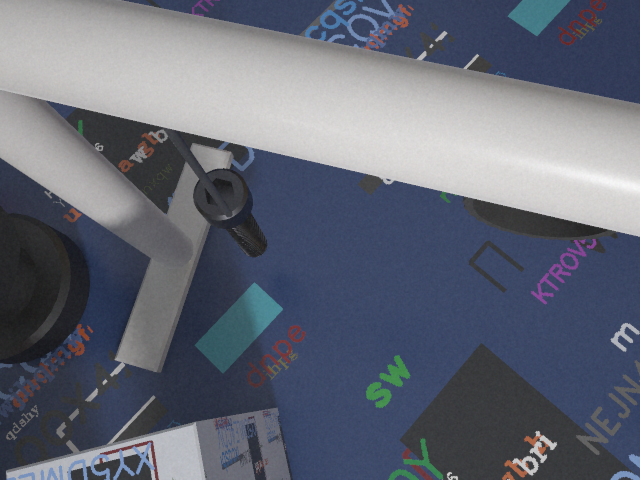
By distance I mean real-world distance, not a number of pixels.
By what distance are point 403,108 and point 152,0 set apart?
0.41 m

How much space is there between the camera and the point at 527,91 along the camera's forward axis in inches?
4.31

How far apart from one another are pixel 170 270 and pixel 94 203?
0.427ft

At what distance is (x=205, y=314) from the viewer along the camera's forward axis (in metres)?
0.38

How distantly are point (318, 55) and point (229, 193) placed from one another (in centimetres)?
14.6

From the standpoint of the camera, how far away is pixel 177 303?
0.37 m

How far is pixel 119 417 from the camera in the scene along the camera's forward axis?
0.36 meters

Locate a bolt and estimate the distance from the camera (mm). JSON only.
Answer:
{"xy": [237, 206], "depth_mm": 242}

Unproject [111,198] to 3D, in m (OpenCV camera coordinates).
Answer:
(-0.096, -0.019, 0.255)

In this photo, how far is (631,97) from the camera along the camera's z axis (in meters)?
0.40

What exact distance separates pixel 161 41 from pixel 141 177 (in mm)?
307

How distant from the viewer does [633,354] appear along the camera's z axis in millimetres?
352

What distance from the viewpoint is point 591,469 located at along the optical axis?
0.34m

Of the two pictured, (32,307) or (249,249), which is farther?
(32,307)

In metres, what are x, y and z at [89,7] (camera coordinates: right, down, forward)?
(-0.050, -0.051, 0.120)

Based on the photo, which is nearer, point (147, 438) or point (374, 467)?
point (147, 438)

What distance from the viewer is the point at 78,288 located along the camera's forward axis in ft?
1.20

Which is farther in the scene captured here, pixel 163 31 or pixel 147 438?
pixel 147 438
